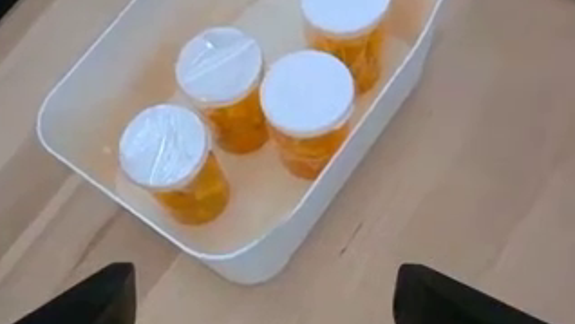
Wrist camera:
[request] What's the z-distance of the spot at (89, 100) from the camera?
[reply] Seen from the camera, the spot at (89, 100) lies at a depth of 32.0 centimeters.
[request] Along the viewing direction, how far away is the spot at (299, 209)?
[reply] From the lens, the spot at (299, 209) is about 27.9 centimeters away.
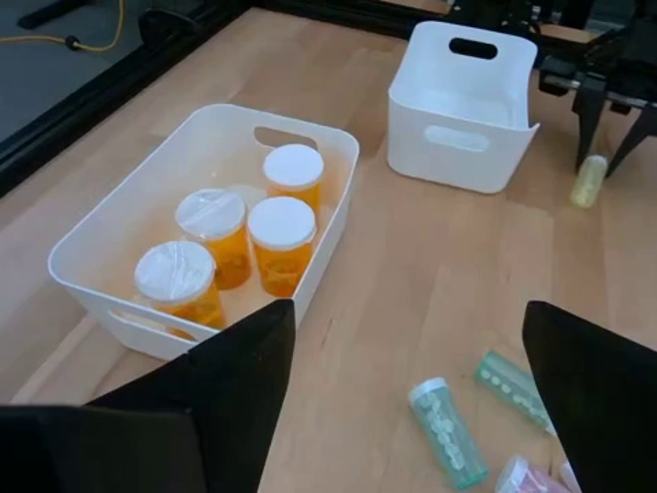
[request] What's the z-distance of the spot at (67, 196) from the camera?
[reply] Seen from the camera, the spot at (67, 196) lies at a depth of 42.4 centimeters.
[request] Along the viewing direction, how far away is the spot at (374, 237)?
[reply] From the lens, the spot at (374, 237) is about 39.8 centimeters away.
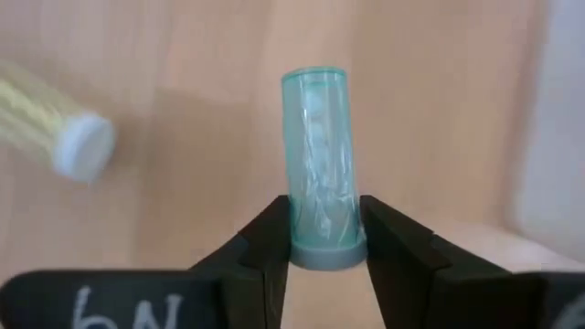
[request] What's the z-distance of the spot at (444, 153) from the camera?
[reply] Seen from the camera, the spot at (444, 153) lies at a depth of 18.5 centimeters.
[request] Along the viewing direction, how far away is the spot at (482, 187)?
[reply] From the lens, the spot at (482, 187) is about 19.6 centimeters away.
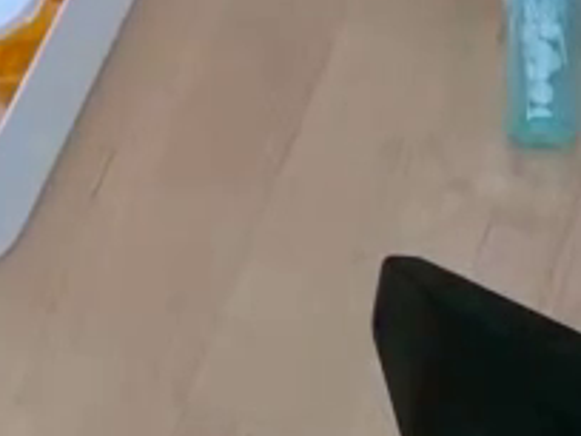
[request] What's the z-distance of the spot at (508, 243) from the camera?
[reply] Seen from the camera, the spot at (508, 243) lies at a depth of 34.8 centimeters.
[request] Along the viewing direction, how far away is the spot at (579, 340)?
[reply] From the lens, the spot at (579, 340) is about 9.0 centimeters away.
